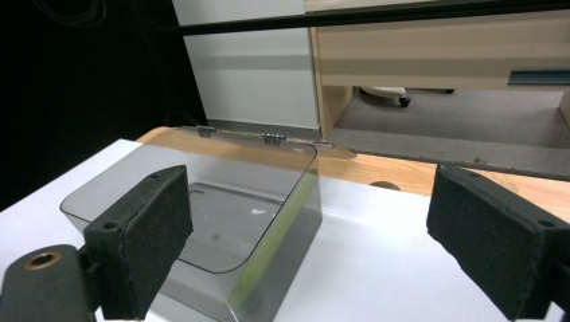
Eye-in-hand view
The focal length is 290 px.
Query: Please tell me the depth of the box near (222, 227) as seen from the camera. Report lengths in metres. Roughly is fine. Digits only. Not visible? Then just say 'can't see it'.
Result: 0.4
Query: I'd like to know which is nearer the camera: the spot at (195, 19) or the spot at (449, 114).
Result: spot at (195, 19)
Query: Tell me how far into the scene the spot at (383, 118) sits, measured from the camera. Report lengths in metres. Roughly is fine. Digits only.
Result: 1.7
